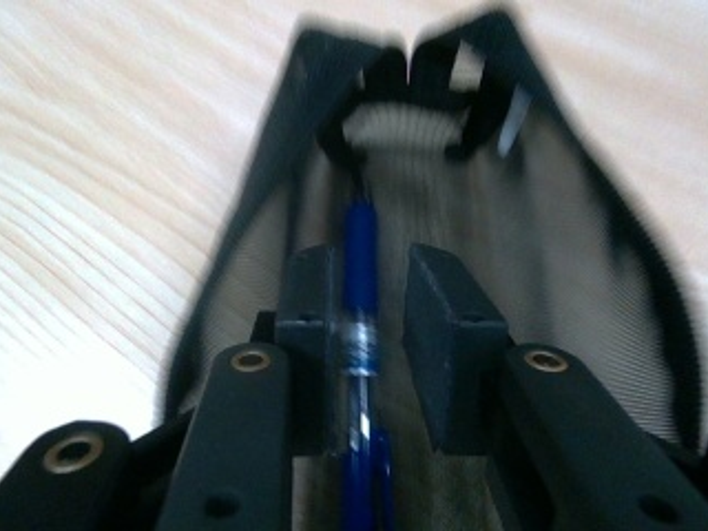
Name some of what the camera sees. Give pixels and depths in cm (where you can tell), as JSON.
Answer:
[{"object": "black mesh pouch", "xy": [560, 255]}, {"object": "blue pen", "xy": [359, 275], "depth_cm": 15.9}]

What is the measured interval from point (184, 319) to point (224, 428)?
0.12 m

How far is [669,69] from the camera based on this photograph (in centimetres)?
19.7

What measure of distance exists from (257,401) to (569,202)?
15.0cm

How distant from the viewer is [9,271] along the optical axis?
0.572 feet

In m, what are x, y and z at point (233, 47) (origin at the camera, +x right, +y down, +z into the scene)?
(-0.054, -0.097, 0.210)

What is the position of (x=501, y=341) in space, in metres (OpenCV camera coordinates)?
(0.022, 0.012, 0.075)

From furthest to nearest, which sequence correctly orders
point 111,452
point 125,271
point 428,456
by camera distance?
1. point 125,271
2. point 428,456
3. point 111,452

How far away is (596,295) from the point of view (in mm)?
165

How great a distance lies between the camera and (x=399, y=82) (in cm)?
15.0

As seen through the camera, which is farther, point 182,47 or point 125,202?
point 182,47

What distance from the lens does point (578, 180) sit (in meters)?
0.18

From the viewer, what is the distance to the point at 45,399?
15.7cm

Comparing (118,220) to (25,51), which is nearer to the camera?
(118,220)

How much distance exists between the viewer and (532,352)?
7.4 centimetres

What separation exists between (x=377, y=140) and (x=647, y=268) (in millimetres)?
102

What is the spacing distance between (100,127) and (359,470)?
171 mm

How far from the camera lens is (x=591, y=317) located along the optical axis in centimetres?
16.2
